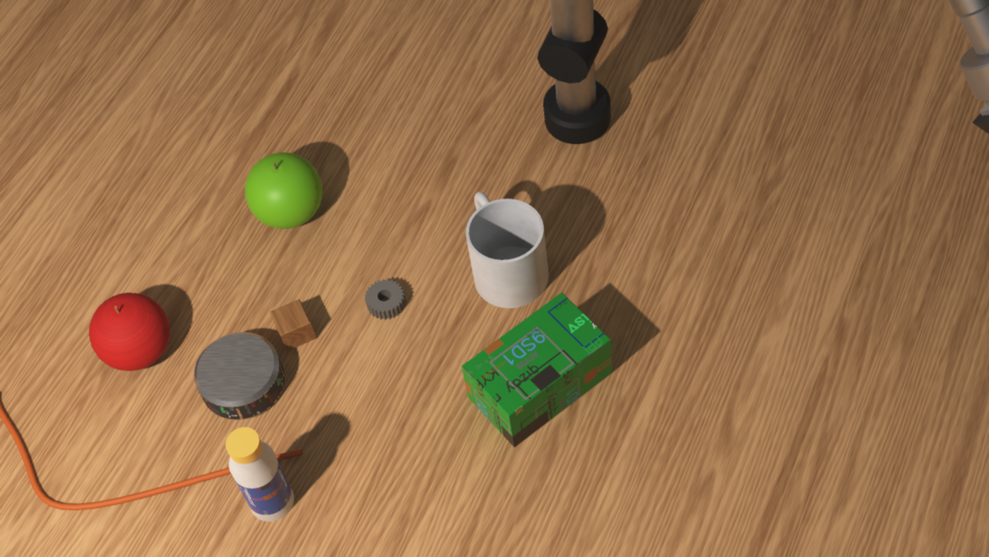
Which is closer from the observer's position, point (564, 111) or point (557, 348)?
point (557, 348)

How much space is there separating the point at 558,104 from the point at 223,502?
1.810ft

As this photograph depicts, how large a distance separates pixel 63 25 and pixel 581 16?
687 mm

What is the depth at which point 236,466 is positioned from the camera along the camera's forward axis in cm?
130.5

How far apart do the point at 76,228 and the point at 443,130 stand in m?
0.41

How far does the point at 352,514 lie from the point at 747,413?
0.39 metres

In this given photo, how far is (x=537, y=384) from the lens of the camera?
1365 mm

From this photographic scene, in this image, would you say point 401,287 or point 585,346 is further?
point 401,287

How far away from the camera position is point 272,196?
151.5 centimetres

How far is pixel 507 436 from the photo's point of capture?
4.588 feet

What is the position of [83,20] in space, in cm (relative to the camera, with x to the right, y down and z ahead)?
(-49.9, -31.3, 177.4)

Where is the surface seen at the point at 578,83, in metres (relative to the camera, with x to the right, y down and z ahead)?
(0.088, -0.205, 1.535)

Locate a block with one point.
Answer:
(293, 324)

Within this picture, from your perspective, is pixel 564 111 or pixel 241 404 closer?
pixel 241 404

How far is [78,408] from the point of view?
1.47 metres

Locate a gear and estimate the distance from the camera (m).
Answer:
(388,305), 1.488 m

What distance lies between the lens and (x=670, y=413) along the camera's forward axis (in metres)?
1.41

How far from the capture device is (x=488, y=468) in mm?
1393

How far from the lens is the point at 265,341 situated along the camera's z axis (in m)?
1.45
